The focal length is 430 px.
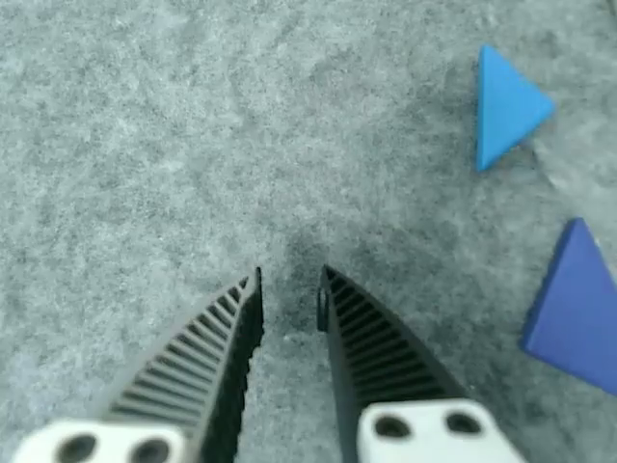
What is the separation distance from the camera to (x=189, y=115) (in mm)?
168

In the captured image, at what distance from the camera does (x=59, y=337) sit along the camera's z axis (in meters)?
0.155

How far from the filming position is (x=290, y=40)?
0.560 feet

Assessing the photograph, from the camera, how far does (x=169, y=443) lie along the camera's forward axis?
0.070 meters

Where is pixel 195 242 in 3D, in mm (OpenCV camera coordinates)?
(-40, 4, 158)

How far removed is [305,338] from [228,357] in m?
0.056

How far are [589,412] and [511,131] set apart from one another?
94 mm

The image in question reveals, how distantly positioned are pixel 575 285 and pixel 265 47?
0.138 meters

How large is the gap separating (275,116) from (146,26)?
0.067 m

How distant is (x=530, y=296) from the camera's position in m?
0.145

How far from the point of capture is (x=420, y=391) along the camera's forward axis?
0.086 m

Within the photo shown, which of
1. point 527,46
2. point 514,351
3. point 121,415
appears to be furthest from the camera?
point 527,46

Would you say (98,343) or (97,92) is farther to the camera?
(97,92)

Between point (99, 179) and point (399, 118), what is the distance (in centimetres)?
11.5

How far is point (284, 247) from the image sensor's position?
15.5 centimetres

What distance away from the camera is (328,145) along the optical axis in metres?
0.161

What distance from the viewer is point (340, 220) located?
155 mm

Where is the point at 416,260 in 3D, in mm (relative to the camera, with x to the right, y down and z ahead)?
(38, 10, 150)

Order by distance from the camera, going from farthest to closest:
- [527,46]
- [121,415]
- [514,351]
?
[527,46], [514,351], [121,415]

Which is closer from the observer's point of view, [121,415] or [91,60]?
[121,415]

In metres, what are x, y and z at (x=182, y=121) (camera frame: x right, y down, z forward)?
(-0.047, -0.042, 0.168)

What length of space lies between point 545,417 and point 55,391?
16.3cm
